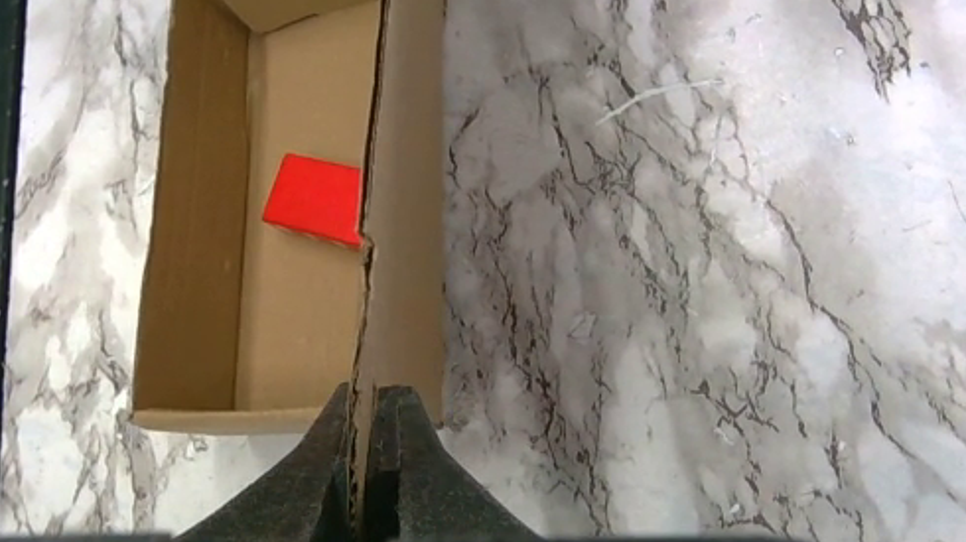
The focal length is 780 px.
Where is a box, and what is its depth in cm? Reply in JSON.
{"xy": [308, 18], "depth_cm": 32.6}
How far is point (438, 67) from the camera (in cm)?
29.2
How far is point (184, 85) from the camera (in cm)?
29.8
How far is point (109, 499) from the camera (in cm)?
32.8
